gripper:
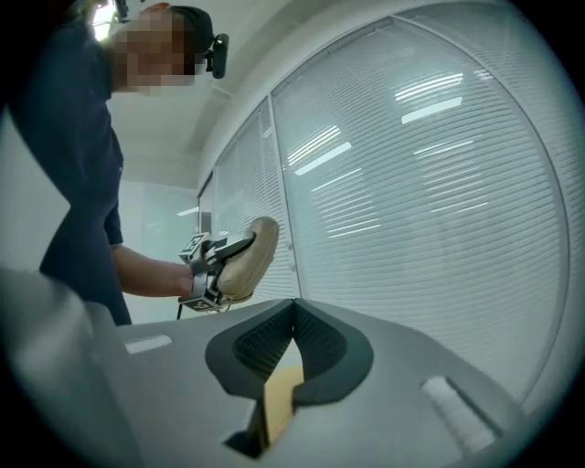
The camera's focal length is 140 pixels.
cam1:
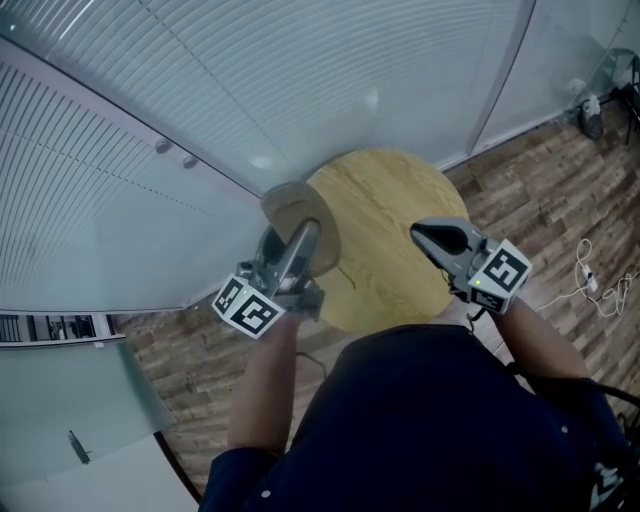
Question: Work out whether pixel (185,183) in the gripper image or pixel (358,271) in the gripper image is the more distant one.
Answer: pixel (185,183) in the gripper image

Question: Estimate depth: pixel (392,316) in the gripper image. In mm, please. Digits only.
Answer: 348

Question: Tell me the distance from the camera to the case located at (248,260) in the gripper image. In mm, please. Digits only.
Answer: 232

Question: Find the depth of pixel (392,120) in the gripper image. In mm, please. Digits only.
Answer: 345

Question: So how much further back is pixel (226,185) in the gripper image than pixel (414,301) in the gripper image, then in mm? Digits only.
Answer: 977

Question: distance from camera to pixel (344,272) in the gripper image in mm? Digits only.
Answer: 477

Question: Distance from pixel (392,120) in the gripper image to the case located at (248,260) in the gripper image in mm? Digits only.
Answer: 630

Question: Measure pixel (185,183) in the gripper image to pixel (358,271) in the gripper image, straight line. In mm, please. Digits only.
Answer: 3015

